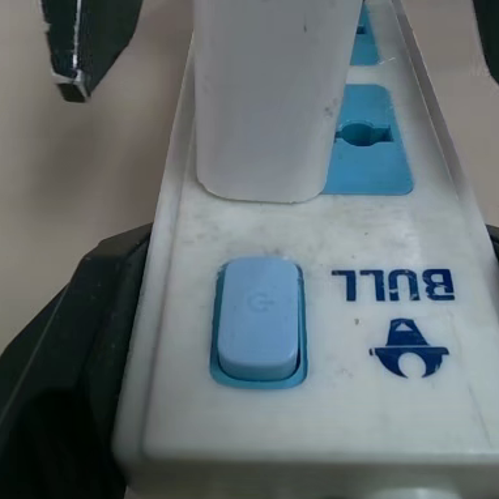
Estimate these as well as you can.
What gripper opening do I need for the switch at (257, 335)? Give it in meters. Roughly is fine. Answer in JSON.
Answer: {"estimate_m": 0.01}
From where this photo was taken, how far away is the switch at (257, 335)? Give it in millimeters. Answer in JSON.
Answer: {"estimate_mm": 70}
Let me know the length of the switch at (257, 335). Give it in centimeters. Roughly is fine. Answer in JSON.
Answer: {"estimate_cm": 2}
